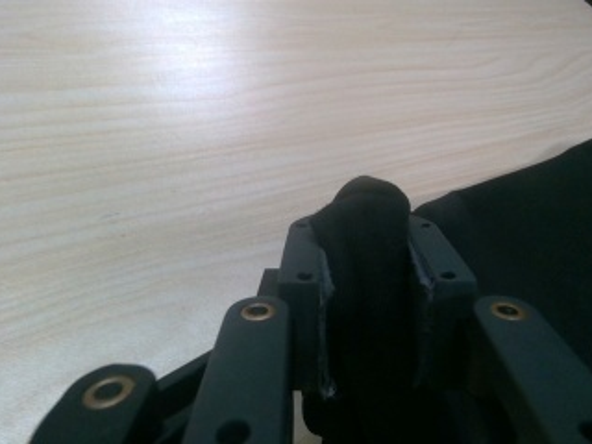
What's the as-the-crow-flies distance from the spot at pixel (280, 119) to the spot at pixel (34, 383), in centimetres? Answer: Estimated: 16.5 centimetres.
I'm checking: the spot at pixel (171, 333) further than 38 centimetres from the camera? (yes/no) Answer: no
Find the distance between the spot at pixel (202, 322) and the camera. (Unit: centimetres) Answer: 15.7 centimetres from the camera.
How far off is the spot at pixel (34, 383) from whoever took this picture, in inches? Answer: The depth is 5.3 inches.
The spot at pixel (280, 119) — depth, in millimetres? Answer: Estimated at 230 millimetres.
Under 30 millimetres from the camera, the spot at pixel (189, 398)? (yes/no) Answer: no
